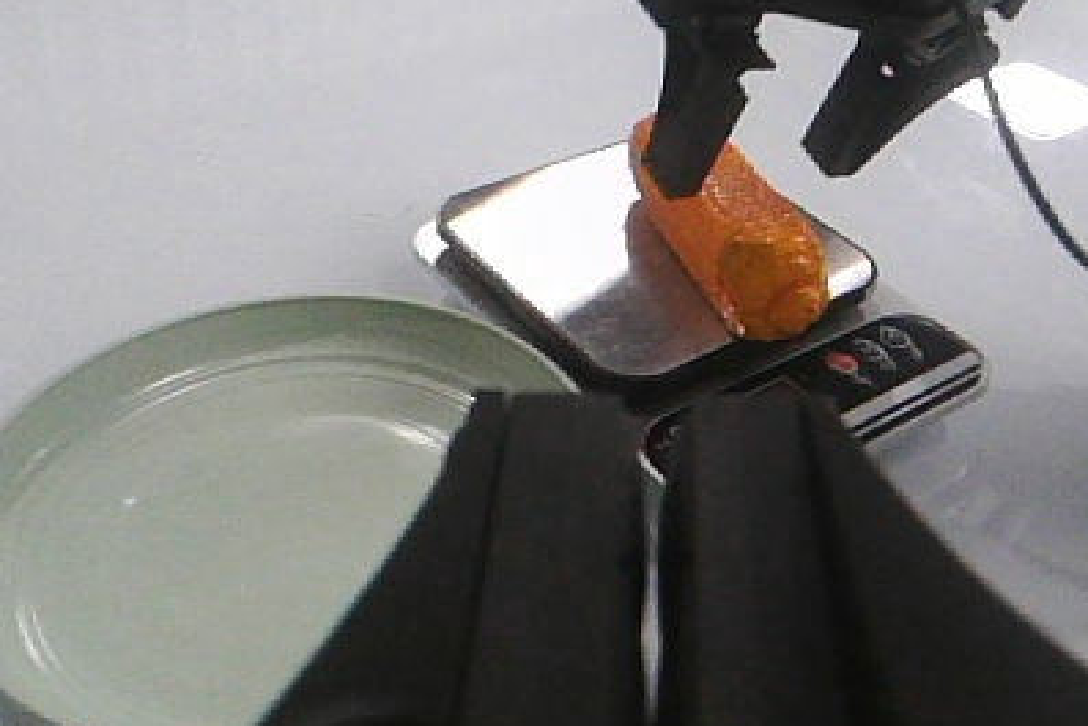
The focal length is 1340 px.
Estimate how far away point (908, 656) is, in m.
0.07
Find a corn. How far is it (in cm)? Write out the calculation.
Location: (746, 245)
Endpoints: (677, 259), (772, 189)
Apparent size = sqrt((772 - 677)**2 + (259 - 189)**2) = 118 px
True size ~ 4.4 cm
Depth = focal length * true size / apparent size = 1340 * 4.4 / 118 = 50.0 cm
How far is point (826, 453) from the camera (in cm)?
9.7
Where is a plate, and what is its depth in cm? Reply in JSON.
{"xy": [174, 521], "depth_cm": 43.0}
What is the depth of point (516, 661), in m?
0.08
